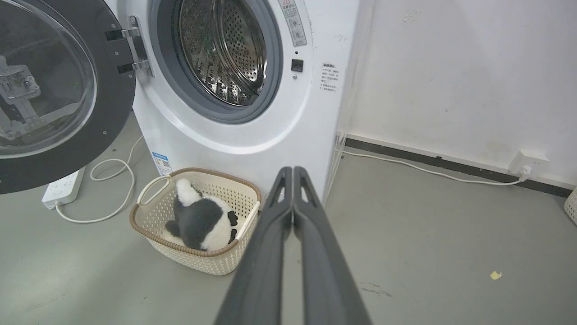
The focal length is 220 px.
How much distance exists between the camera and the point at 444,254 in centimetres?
64.1

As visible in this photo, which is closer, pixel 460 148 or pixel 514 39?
pixel 514 39

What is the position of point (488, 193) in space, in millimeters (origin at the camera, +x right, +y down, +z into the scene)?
(789, 131, 843)

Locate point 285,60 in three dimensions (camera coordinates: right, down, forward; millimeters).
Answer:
(-5, -193, 427)

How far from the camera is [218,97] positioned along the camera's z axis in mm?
631

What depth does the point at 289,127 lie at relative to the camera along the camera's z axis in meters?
0.496

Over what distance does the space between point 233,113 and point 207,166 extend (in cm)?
21.1

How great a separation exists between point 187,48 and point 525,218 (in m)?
1.237

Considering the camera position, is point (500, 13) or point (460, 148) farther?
point (460, 148)

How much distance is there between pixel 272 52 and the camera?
1.390 ft

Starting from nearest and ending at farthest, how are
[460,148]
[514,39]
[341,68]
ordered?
[341,68] < [514,39] < [460,148]

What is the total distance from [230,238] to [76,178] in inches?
27.18

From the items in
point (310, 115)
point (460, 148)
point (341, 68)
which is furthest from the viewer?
point (460, 148)

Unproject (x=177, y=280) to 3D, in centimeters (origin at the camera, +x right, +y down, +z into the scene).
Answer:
(-28.3, 30.9, 55.6)

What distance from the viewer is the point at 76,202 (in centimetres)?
74.9

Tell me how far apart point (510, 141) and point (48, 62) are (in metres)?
1.350

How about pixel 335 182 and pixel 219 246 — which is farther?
pixel 335 182

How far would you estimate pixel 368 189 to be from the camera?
2.811 ft

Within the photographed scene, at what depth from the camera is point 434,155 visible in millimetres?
936

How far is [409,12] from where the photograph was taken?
70.8 centimetres

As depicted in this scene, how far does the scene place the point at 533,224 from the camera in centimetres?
72.3

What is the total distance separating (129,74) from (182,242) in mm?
458

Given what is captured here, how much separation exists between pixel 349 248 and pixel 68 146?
0.752 meters
